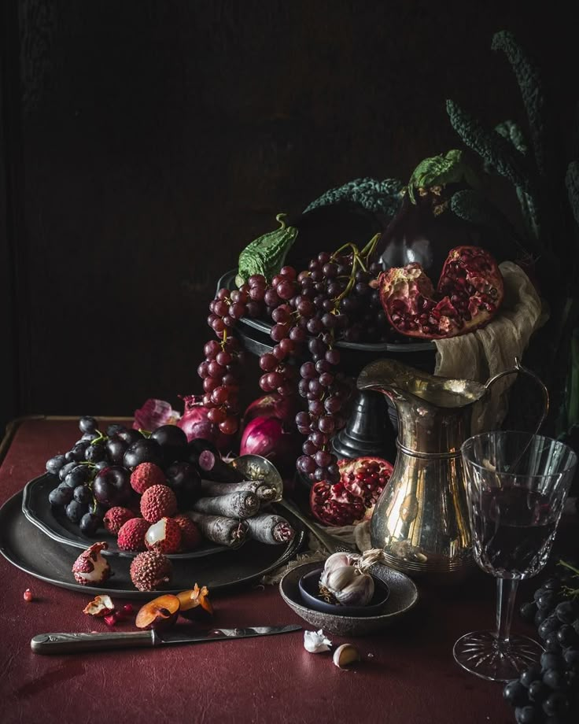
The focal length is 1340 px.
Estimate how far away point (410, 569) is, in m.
1.238
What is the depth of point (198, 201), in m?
1.743
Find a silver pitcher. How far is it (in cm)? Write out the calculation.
Position in the image: (428, 467)
Endpoints: (422, 573), (433, 374)
Span in the image = √((433 − 422)² + (573 − 374)²) = 199 px
Physical span ≈ 18.2 cm
Distance from the camera = focal length × physical span / span in the image = 1340 × 18.2 / 199 = 122.6 cm
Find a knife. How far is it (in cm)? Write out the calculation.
Position in the image: (141, 638)
Endpoints: (30, 645), (299, 629)
Span in the image = √((299 − 30)² + (645 − 629)²) = 269 px
Physical span ≈ 23.1 cm
Distance from the camera = focal length × physical span / span in the image = 1340 × 23.1 / 269 = 115.1 cm
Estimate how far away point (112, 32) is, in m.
1.660
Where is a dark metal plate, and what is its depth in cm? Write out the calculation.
Position in the image: (72, 531)
Endpoints: (22, 504), (223, 552)
Span in the image = √((223 − 22)² + (552 − 504)²) = 207 px
Physical span ≈ 20.4 cm
Distance from the camera = focal length × physical span / span in the image = 1340 × 20.4 / 207 = 132.1 cm
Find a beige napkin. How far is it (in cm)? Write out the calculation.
Position in the image: (494, 345)
Endpoints: (472, 430), (525, 274)
Span in the image = √((525 − 472)² + (430 − 274)²) = 165 px
Physical span ≈ 16.0 cm
Distance from the camera = focal length × physical span / span in the image = 1340 × 16.0 / 165 = 129.9 cm
